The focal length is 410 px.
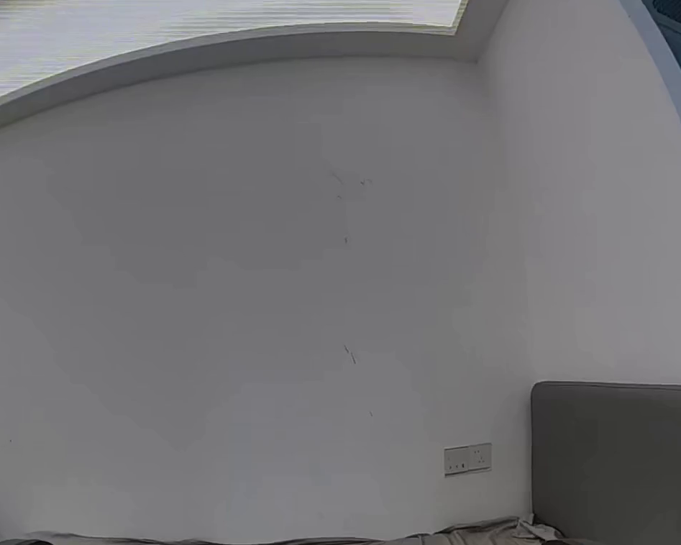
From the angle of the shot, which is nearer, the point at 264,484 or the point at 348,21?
the point at 264,484

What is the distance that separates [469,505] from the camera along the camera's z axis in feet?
4.06

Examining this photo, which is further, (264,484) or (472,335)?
(472,335)

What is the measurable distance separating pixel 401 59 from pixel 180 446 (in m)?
1.75

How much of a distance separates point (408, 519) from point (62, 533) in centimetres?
132.5

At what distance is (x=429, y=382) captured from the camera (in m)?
1.33

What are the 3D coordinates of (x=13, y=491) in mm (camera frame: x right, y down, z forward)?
(-1306, 814, 1098)

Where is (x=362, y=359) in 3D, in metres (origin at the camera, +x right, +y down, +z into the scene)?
(0.073, 0.284, 1.330)

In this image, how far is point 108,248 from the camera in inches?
53.18

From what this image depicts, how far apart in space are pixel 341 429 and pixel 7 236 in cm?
155.7

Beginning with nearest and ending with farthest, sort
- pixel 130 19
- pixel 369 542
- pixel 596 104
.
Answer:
pixel 596 104 < pixel 369 542 < pixel 130 19

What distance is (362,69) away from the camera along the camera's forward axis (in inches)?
63.00

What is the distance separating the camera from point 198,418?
4.066 feet

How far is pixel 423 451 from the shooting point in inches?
50.11

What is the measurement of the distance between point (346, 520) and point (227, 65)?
180.0 cm

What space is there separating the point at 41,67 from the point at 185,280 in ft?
3.87

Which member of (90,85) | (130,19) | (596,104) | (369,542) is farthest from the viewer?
(90,85)

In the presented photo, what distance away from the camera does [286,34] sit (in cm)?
143.8

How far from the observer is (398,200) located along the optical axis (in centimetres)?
147.2

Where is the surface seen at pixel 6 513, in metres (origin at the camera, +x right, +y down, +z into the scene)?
(-1.367, 0.921, 1.070)

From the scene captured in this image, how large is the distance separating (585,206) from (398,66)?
0.97 metres

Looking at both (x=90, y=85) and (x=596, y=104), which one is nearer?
(x=596, y=104)

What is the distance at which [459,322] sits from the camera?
1.39 m
